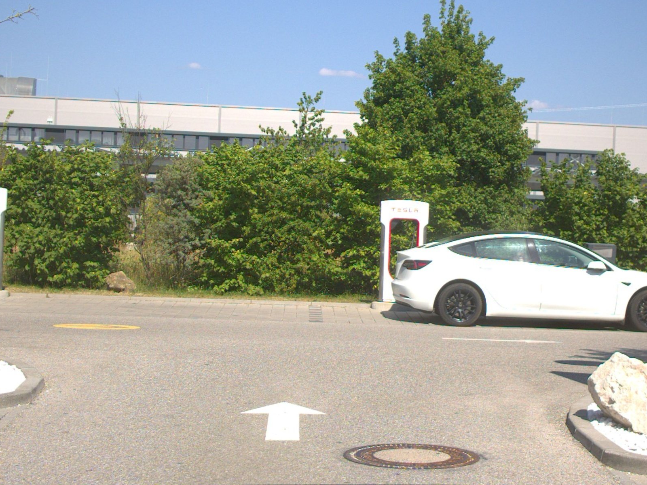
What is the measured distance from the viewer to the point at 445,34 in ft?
93.5

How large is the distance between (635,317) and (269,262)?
7227mm

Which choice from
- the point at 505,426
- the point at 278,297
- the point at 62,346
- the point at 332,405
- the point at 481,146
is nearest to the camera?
the point at 505,426

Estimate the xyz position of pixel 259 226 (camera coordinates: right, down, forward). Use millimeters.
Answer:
(-1150, -282, 25050)

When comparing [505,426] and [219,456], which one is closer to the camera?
[219,456]

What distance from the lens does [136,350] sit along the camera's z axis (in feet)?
43.0

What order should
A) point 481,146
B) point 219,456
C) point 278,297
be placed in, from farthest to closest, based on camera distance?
1. point 481,146
2. point 278,297
3. point 219,456

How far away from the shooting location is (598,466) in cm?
779

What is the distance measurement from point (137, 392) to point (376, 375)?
8.01 feet

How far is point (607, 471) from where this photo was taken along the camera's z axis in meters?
7.73

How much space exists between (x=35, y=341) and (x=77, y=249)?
37.1 feet

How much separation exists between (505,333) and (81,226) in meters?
9.49

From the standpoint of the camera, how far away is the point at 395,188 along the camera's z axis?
988 inches

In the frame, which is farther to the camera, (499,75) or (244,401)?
(499,75)

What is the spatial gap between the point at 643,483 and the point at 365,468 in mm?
1514

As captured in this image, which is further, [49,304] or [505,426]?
[49,304]

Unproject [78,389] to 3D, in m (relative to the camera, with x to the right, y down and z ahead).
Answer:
(-1.85, 1.10, 10.47)

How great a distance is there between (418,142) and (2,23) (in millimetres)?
16631

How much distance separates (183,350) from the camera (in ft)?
43.9

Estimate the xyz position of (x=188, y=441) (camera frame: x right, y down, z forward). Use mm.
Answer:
(-828, 1215, 8523)

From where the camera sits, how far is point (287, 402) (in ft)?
32.8

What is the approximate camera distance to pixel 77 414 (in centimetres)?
945

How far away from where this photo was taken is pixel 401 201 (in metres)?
23.0
